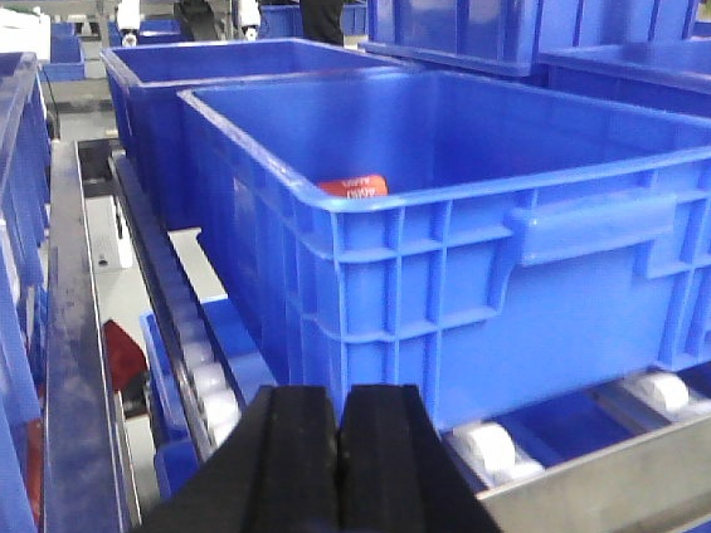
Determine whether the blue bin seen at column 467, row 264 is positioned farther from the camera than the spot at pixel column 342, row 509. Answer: Yes
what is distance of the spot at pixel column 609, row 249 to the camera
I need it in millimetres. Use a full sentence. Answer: Along the camera's viewing axis, the spot at pixel column 609, row 249 is 388mm out.
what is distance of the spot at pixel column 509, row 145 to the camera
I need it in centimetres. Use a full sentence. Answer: The z-distance from the camera to the spot at pixel column 509, row 145 is 63.5cm.
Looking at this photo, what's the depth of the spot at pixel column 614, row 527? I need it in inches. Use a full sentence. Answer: The z-distance from the camera to the spot at pixel column 614, row 527 is 14.8in.
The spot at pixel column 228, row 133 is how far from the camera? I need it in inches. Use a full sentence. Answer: The spot at pixel column 228, row 133 lies at roughly 17.4in from the camera.
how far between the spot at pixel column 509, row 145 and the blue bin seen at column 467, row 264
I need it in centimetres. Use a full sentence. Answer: The distance separating the spot at pixel column 509, row 145 and the blue bin seen at column 467, row 264 is roughly 33.2cm.
